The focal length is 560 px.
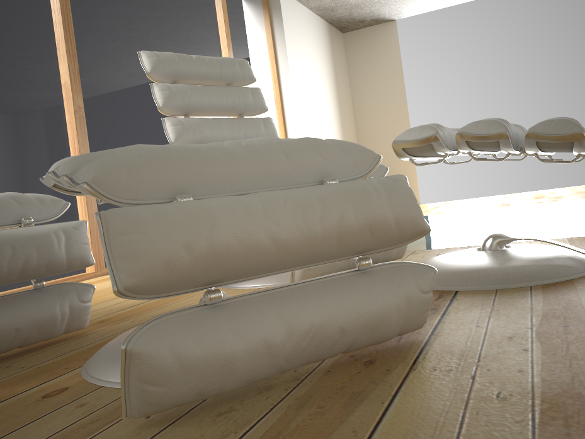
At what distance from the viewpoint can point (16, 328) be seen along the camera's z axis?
1296 millimetres

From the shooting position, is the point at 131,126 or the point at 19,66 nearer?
the point at 19,66

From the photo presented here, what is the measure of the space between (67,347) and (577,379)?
3.62ft

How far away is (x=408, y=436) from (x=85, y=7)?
3.31 metres

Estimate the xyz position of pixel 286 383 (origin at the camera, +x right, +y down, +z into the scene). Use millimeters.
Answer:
(-10, 253, 875)

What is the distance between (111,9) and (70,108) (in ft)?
2.67

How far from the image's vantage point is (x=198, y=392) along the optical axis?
30.4 inches

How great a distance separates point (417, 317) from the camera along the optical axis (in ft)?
3.21

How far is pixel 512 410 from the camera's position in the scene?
0.66 m

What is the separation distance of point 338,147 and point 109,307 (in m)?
1.21

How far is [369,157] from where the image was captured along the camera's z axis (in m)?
1.08

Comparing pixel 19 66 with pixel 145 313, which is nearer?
pixel 145 313

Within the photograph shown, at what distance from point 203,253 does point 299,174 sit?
0.98 feet

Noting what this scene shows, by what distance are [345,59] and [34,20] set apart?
5.16m

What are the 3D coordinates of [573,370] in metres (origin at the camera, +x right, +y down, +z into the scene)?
(0.38, 0.21, 0.76)

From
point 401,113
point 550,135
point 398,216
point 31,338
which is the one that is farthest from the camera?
point 401,113

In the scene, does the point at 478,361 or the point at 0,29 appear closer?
the point at 478,361

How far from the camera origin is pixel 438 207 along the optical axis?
5878 mm

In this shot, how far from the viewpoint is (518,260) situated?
144 cm

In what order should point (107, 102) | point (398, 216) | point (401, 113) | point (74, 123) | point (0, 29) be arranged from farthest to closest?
point (401, 113), point (107, 102), point (74, 123), point (0, 29), point (398, 216)

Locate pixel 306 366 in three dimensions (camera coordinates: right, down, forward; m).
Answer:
(0.02, 0.25, 0.95)

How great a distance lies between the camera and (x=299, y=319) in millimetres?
844

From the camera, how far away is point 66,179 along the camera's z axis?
94 centimetres
